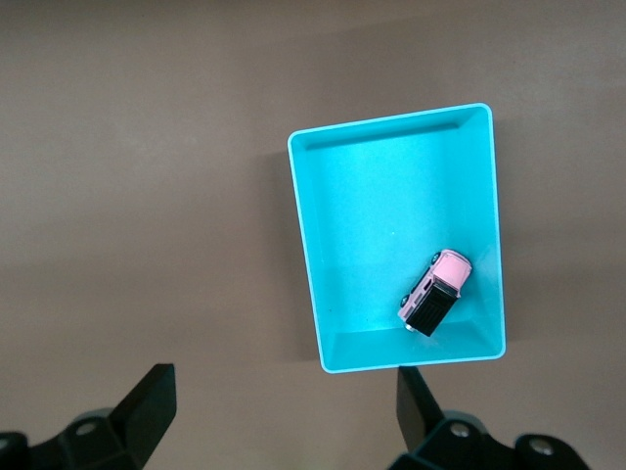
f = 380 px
estimated depth of the surface at (401, 105):
54 cm.
depth of the surface at (470, 234):
54 cm.
sensor-to-surface at (559, 376) distance:
60 cm.
direct distance the surface at (401, 105)–the surface at (318, 142):
13 cm.
the surface at (569, 98) z-depth:
52 cm.
true distance the surface at (152, 115) to the surface at (559, 376):
76 cm.
camera range to the surface at (152, 115):
58 cm.
